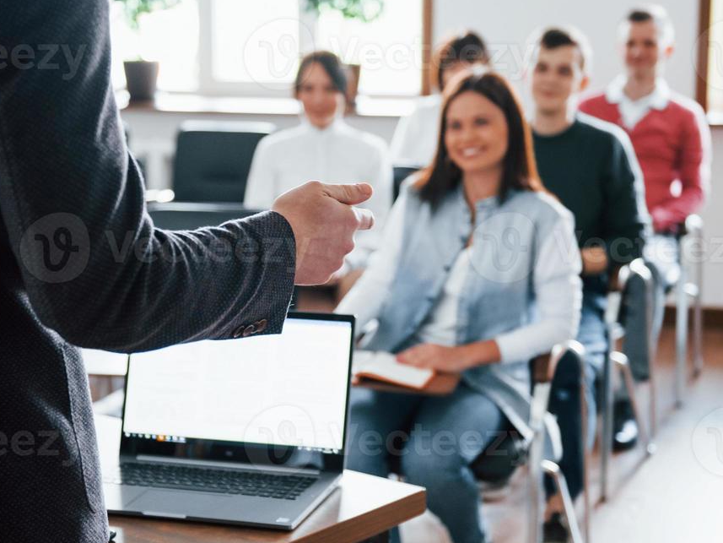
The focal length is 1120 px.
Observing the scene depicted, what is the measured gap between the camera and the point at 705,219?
225 inches

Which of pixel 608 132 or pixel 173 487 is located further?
pixel 608 132

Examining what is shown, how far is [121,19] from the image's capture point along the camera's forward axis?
6429mm

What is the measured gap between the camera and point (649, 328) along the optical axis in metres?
4.10

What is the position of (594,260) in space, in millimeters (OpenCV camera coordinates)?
(709, -33, 3432)

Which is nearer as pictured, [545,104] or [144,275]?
[144,275]

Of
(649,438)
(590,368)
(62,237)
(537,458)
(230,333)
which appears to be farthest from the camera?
(649,438)

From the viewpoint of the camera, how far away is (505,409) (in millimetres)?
2597

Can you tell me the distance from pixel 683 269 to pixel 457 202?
2.02m

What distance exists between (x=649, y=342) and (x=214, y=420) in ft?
9.32

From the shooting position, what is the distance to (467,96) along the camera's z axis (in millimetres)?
2793

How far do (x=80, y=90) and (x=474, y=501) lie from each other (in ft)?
6.19

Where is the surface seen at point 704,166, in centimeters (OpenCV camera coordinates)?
(139, -42, 457)

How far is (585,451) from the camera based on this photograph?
10.1 ft

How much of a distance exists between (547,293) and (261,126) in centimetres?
260

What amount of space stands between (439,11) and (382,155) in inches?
78.2

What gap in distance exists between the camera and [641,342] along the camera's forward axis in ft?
13.7

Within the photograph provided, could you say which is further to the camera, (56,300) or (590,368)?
(590,368)

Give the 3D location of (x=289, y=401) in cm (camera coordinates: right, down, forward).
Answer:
(-10, 19, 162)

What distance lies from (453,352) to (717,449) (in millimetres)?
1820

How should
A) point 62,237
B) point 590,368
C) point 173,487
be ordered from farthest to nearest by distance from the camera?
1. point 590,368
2. point 173,487
3. point 62,237

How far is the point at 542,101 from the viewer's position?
3.78 meters

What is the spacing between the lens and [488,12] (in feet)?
19.7
